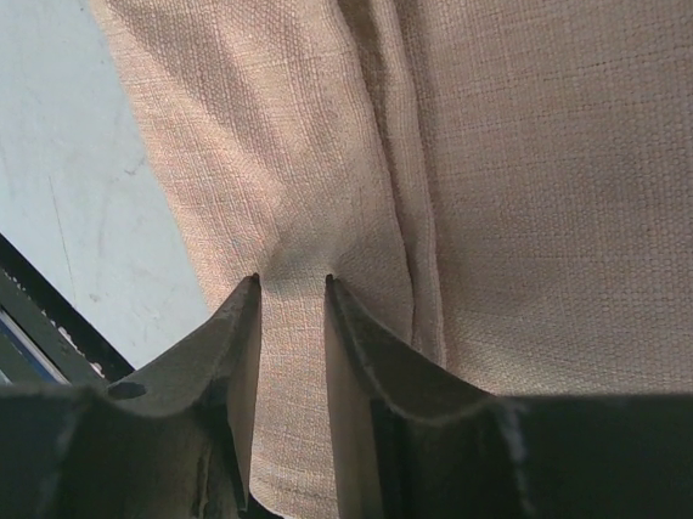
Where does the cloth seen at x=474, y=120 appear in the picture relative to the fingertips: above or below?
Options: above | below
above
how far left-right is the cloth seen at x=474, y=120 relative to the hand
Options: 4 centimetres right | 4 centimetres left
4 centimetres right
